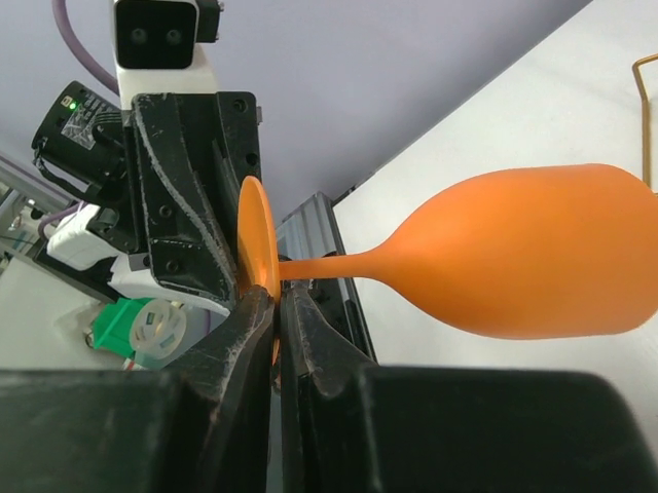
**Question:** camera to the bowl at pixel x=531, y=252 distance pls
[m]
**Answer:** I'd estimate 0.157m.

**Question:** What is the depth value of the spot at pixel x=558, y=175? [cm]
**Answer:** About 17.4cm.

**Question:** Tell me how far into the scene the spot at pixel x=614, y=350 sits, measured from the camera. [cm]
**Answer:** The camera is 36.2cm from the spot at pixel x=614, y=350.

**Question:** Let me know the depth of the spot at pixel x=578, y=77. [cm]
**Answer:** The depth is 53.5cm.

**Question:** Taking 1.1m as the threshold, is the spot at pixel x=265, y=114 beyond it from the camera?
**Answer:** no

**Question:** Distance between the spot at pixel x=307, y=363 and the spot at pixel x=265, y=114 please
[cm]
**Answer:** Approximately 63.0cm.

